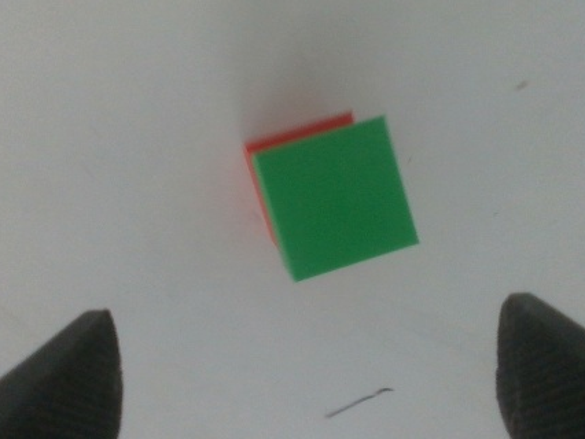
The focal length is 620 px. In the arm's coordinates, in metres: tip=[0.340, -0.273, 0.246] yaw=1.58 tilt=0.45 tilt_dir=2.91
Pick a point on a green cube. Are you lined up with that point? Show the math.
Green cube: at (337, 198)
Going straight down, the gripper lands at: (264, 272)
Offset right in the image ≈ 0.022 m
Offset up in the image ≈ 0.033 m
Image right, in the arm's axes = (cos(yaw), sin(yaw)) = (cos(1.58), sin(1.58)) = (-0.009, 1.000)
Image up, in the arm's axes = (-sin(yaw), cos(yaw)) = (-1.000, -0.009)
Move = offset right * image right + offset up * image up = 0.022 * (-0.009, 1.000) + 0.033 * (-1.000, -0.009) = (-0.033, 0.022) m
Goal = tip + move = (0.340, -0.273) + (-0.033, 0.022) = (0.307, -0.251) m
Length of the move = sqrt((-0.033)^2 + 0.022^2) = 0.040 m
Lined up (within 0.02 m)? 0.040 >= 0.02, so no
